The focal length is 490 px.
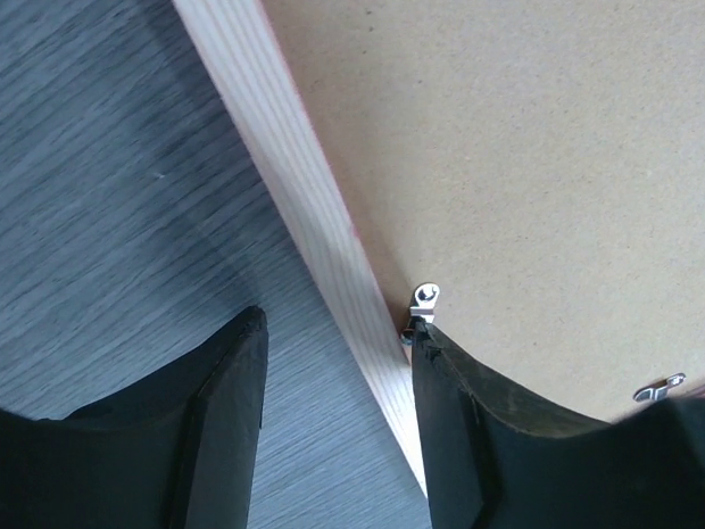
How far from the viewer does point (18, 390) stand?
0.146m

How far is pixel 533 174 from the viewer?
14.0cm

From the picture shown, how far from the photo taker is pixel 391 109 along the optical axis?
120 millimetres

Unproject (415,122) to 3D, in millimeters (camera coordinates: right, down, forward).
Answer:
(16, -36, 123)

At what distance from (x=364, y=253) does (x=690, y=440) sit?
105 mm

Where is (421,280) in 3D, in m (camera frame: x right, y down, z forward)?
(0.021, 0.005, 0.153)

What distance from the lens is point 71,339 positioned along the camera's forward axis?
14.1 centimetres

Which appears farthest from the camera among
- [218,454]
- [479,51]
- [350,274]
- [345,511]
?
[345,511]

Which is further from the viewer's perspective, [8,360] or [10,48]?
[8,360]

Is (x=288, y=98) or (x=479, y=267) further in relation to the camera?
(x=479, y=267)

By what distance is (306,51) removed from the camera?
0.352 ft

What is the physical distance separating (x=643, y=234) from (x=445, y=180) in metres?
0.079

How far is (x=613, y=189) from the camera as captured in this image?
15.0 centimetres

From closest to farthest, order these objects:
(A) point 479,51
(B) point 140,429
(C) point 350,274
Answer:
1. (B) point 140,429
2. (A) point 479,51
3. (C) point 350,274

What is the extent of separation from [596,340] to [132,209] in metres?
0.172

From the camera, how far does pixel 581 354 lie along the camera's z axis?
0.643 feet

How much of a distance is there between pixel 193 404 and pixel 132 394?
1.3cm

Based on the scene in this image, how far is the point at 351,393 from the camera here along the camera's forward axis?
18.1cm

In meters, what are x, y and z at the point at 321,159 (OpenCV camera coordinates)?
(-0.007, -0.025, 0.116)

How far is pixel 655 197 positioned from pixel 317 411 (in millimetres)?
136

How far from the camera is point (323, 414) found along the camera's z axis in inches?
7.26

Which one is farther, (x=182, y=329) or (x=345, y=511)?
(x=345, y=511)

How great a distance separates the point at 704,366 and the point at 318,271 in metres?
0.199
